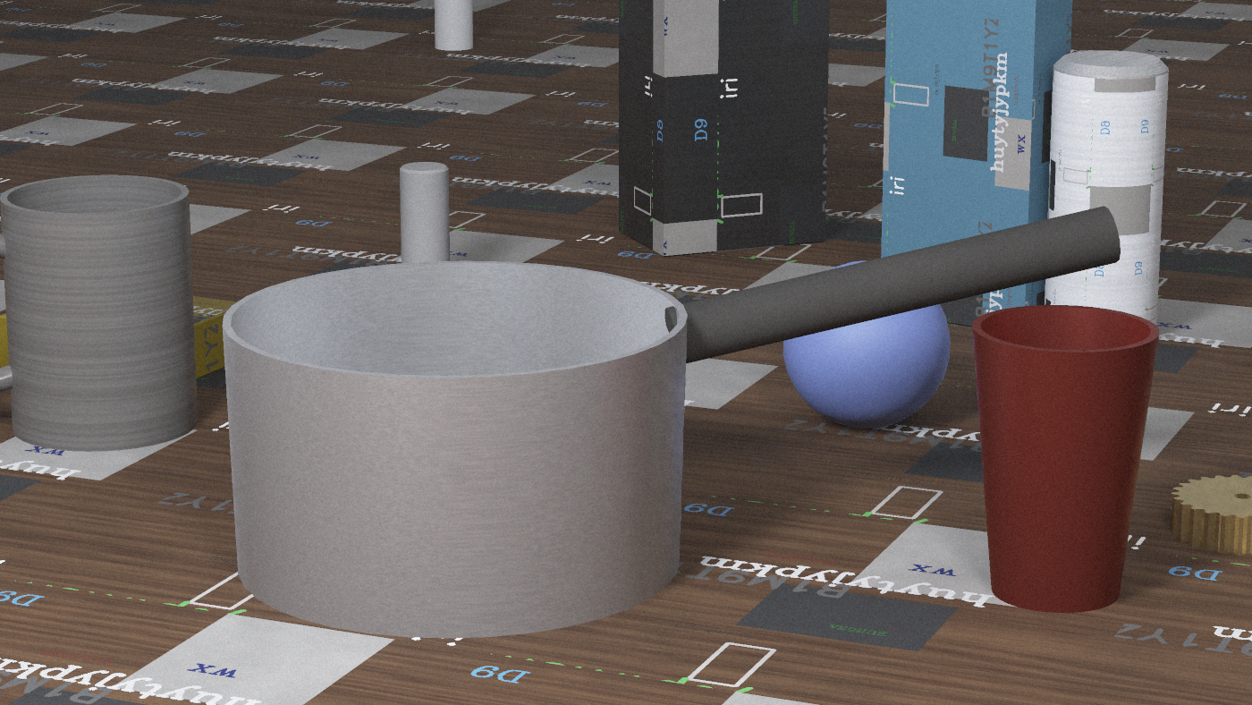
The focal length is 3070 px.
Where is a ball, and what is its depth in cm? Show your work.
Pixel: (871, 367)
Edge pixels: (798, 391), (948, 356)
Size in the image = √((948 - 798)² + (391 - 356)²) = 154 px
Real size ≈ 6.5 cm
Distance from the camera = focal length · real size / size in the image = 3070 · 6.5 / 154 = 129.6 cm
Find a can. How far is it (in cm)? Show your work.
Pixel: (1111, 171)
Edge pixels: (1049, 183), (1163, 188)
Size in the image = √((1163 - 1049)² + (188 - 183)²) = 114 px
Real size ≈ 5.2 cm
Distance from the camera = focal length · real size / size in the image = 3070 · 5.2 / 114 = 140.0 cm
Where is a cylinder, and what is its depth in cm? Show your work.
Pixel: (424, 212)
Edge pixels: (401, 212), (448, 211)
Size in the image = √((448 - 401)² + (212 - 211)²) = 47 px
Real size ≈ 2.3 cm
Distance from the camera = focal length · real size / size in the image = 3070 · 2.3 / 47 = 150.2 cm
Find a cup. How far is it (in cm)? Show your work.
Pixel: (1061, 448)
Edge pixels: (1065, 305), (1065, 612)
Size in the image = 612 - 305 = 307 px
Real size ≈ 11.3 cm
Distance from the camera = focal length · real size / size in the image = 3070 · 11.3 / 307 = 113.0 cm
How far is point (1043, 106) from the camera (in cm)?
144.6
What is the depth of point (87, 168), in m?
1.842
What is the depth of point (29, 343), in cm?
128.3
